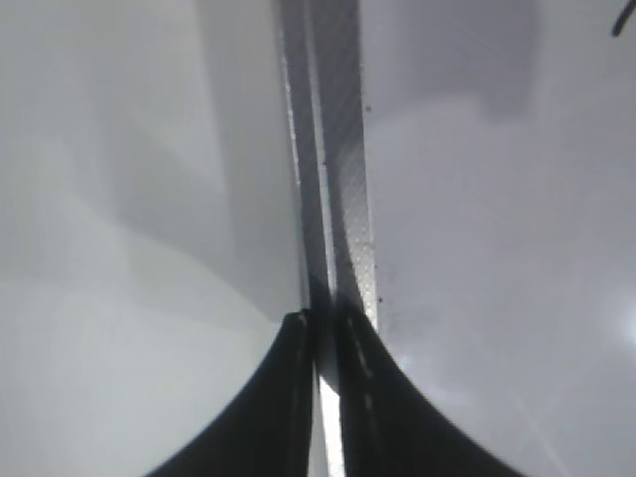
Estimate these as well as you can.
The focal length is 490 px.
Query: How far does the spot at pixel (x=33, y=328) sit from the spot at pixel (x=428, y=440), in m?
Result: About 0.11m, straight-line.
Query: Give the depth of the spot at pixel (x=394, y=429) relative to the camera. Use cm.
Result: Its depth is about 7cm.
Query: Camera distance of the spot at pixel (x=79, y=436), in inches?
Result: I'd estimate 6in.
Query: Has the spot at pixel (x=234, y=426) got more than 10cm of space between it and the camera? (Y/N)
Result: N.
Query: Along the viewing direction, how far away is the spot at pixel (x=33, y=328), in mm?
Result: I'd say 137mm.
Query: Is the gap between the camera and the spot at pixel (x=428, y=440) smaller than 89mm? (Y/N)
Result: Y.
